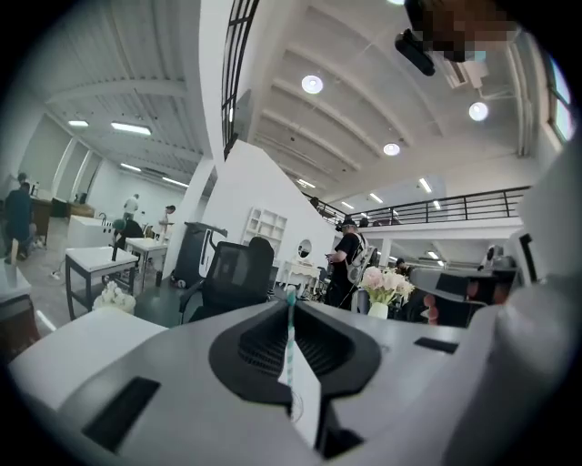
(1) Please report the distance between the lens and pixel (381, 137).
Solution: 15.0 ft.
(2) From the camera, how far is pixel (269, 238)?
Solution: 12.0 ft.
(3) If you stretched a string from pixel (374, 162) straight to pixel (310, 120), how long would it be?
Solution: 12.5 ft.
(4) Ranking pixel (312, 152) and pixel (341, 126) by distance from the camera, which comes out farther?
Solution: Pixel (312, 152).
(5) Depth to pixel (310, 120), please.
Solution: 15.9 ft.
